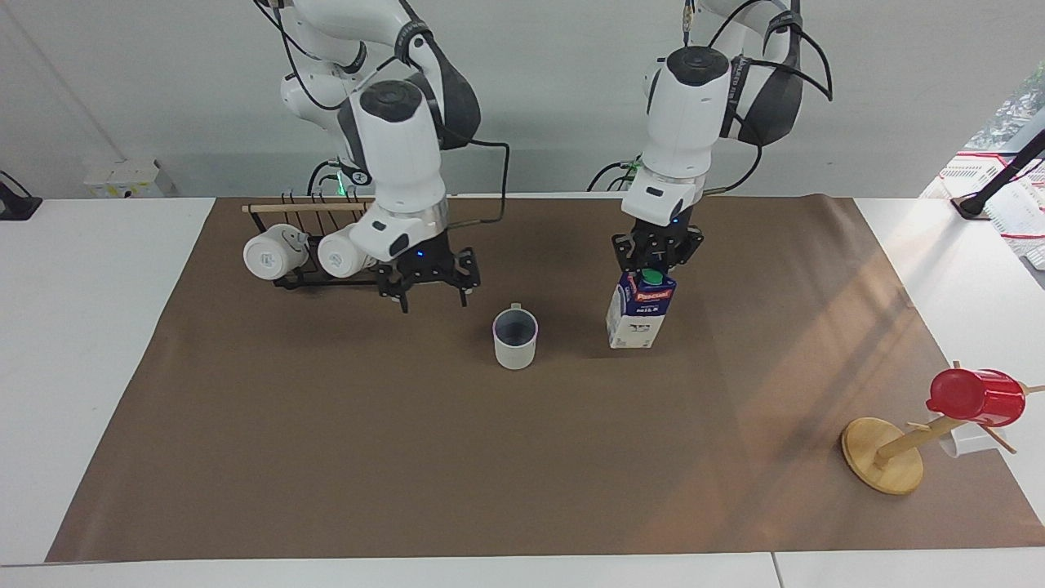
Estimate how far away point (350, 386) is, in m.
0.944
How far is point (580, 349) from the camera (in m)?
1.001
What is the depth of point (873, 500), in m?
0.842
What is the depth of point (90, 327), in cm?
100.4
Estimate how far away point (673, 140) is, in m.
0.594
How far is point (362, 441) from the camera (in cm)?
88.1
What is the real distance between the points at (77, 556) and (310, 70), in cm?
95.7
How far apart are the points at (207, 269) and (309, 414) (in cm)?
45.2
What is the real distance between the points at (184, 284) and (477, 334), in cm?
64.2
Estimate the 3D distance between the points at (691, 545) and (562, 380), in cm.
34.6
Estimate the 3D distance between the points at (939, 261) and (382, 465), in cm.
130.1
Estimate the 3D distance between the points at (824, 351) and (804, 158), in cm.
127.4
